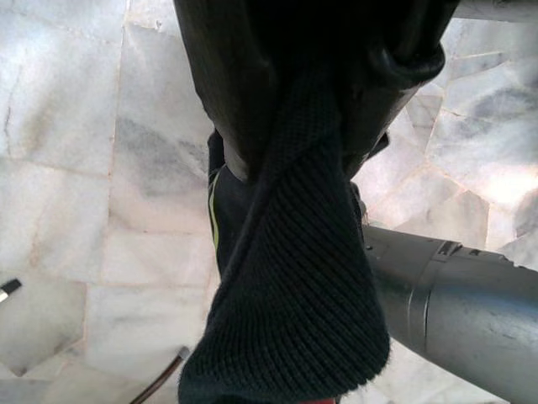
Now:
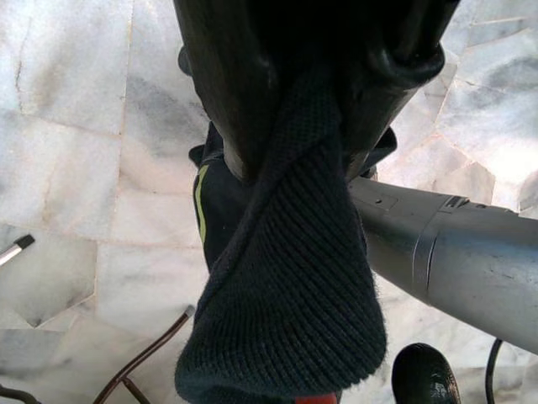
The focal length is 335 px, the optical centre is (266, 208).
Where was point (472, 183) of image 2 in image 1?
[466, 211]
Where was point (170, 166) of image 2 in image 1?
[160, 205]
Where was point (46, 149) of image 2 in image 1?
[34, 192]
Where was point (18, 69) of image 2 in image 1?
[8, 115]
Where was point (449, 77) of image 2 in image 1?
[435, 109]
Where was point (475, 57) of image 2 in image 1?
[459, 89]
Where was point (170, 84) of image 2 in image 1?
[159, 125]
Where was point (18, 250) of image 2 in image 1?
[4, 296]
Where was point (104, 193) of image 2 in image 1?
[93, 234]
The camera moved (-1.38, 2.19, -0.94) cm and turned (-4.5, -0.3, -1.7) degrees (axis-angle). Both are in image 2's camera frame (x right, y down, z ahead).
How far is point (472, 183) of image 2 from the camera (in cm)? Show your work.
In image 1: (466, 211)
Lens distortion: small
Corrected for the turn = (466, 211) rotated by (4.5, 0.3, 1.7) degrees = (469, 191)
Disparity in y = 191 - 183 = 8 px, too small to triangulate
Estimated depth: about 87.1 cm
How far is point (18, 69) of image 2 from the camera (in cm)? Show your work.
In image 1: (8, 115)
Lens distortion: small
Corrected for the turn = (8, 115) rotated by (4.5, 0.3, 1.7) degrees = (7, 79)
Disparity in x = 7 - 18 = -11 px
Pixels from centre = 7 - 266 = -259 px
Depth = (focal length * move right - pixels from centre * move ahead) / disparity = (335 * (-1.38) - (-259) * (-0.94)) / (-11) = (-462.3 - 243.46) / (-11) = -705.76 / (-11) = 64.2 cm
